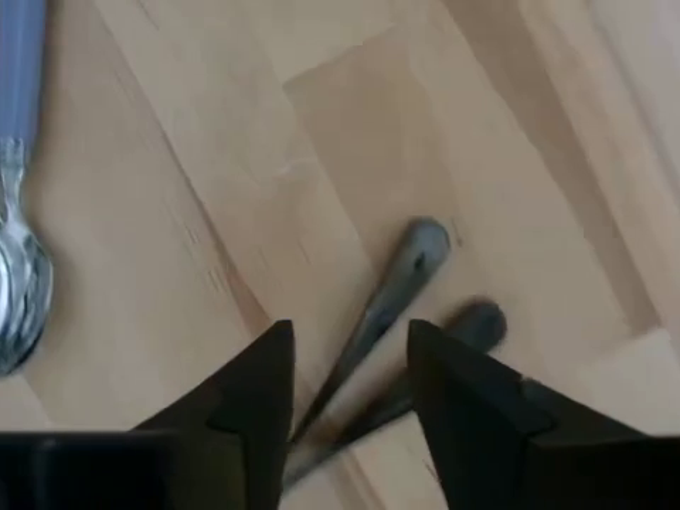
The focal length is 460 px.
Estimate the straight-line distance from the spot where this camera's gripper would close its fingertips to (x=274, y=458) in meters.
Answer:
0.040

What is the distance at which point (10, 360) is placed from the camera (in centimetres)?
14.9

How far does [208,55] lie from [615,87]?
154 mm

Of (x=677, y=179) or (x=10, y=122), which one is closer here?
(x=10, y=122)

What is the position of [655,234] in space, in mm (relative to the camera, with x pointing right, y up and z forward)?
(123, 8, 184)

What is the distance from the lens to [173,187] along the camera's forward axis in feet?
0.550

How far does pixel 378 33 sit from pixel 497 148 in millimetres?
62

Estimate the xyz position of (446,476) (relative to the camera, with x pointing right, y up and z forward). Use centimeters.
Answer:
(2.0, -4.1, 8.5)

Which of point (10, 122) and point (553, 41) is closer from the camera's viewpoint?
point (10, 122)

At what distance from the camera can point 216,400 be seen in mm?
65

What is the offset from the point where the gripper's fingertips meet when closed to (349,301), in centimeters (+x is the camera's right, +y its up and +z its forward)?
(-0.2, 0.2, 6.6)

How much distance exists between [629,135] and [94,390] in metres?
0.227

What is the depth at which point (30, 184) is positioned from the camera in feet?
0.536

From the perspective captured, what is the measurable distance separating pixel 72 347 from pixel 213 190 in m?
0.080

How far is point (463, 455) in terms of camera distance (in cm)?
7.8

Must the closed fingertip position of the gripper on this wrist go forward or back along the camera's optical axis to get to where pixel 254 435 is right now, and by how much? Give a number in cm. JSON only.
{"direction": "back", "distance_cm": 4.9}

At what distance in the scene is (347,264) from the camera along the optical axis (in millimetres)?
175

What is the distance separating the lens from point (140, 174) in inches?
6.55

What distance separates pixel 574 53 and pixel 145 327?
193mm

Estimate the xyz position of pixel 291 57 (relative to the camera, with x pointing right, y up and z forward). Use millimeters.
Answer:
(-18, 73, 168)

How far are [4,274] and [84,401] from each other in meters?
0.056

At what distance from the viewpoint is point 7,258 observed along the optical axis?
0.154 meters

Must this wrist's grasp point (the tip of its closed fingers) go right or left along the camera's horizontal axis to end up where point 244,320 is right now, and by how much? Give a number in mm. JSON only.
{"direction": "left", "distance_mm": 41}

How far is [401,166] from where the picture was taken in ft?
0.571

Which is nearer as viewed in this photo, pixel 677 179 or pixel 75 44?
pixel 75 44
